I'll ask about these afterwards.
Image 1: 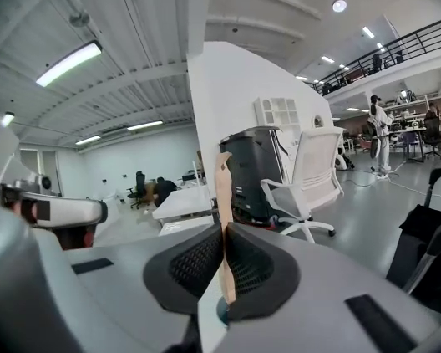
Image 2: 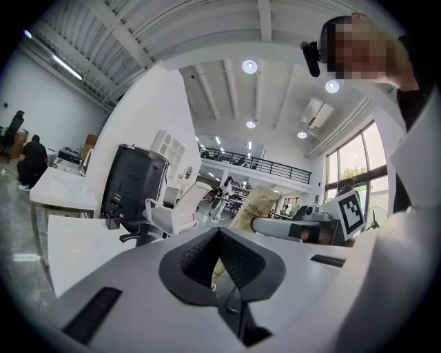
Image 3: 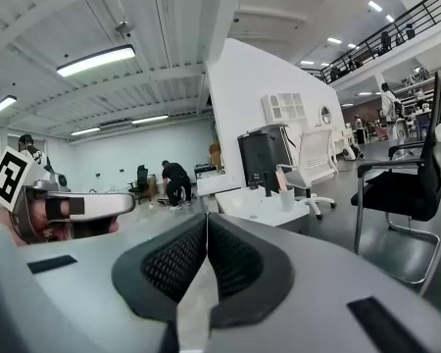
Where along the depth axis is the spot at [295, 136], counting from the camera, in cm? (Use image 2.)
549 cm
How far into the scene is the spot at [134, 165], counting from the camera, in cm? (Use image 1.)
423 cm
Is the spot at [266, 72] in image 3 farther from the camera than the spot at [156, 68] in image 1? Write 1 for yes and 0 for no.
1
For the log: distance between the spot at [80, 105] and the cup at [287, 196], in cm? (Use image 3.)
444 cm
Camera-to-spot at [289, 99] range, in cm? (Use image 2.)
376 cm
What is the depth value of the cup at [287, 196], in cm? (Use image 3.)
75 cm
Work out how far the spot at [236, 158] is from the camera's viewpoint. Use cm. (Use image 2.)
667 cm
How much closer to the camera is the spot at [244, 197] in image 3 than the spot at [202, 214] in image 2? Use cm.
216 cm
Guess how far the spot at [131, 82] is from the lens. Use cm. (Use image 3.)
207 cm
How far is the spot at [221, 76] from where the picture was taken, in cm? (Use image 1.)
211 cm
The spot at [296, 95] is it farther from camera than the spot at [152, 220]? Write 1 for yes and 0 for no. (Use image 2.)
1
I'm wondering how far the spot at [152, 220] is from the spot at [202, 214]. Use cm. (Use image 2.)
265 cm
